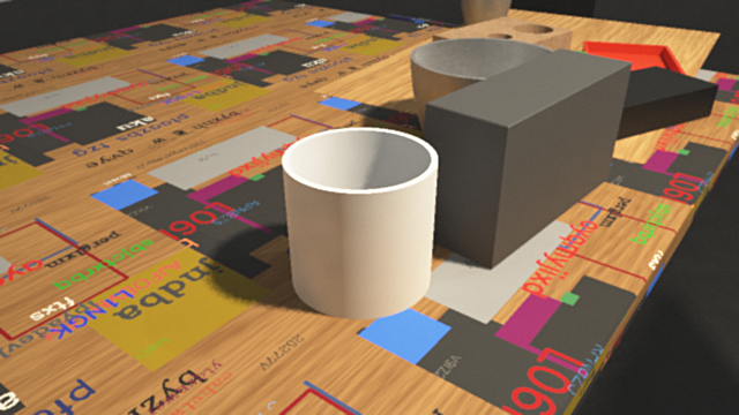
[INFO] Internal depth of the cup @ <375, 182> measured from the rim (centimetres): 8.2
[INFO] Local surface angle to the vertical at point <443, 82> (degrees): 3
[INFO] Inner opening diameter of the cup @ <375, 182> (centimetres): 8.9
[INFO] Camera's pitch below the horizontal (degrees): 29
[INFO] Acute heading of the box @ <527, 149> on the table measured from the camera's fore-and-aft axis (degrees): 43
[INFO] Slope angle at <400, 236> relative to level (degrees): 90
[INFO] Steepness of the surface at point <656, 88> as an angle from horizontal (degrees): 0
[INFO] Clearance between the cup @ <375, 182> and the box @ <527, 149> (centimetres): 1.8
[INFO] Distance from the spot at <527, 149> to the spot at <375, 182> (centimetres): 10.7
